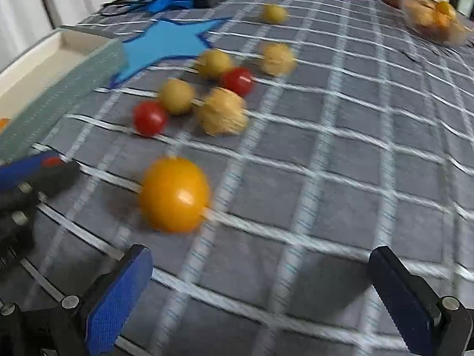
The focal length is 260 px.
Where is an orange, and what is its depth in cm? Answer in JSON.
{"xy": [175, 189], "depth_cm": 10.4}
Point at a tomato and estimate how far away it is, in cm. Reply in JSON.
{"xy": [238, 81], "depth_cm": 17.1}
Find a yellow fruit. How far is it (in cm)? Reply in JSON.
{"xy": [175, 96], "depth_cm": 15.8}
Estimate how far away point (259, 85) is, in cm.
19.0
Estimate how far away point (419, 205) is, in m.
0.127
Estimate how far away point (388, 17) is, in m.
0.304
